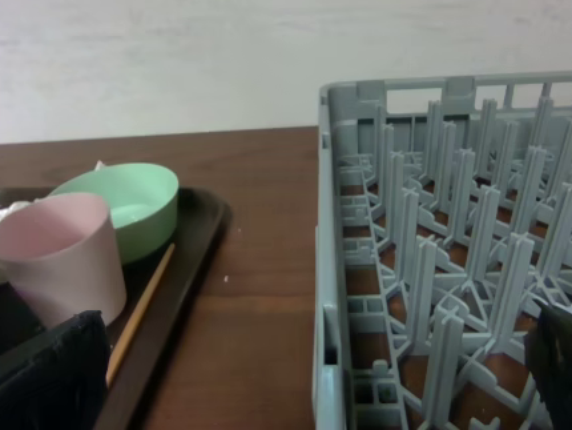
(1) For the next grasp on the mint green bowl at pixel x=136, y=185, shift left or shift right? Return JSON.
Solution: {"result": "left"}
(2) Closer to the TCP: the pink cup or the black tray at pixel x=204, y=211? Return JSON.
Solution: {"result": "pink cup"}
(3) Would a 0.1 m advance of the TCP along its approach vector fall short of the mint green bowl? Return JSON.
Solution: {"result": true}
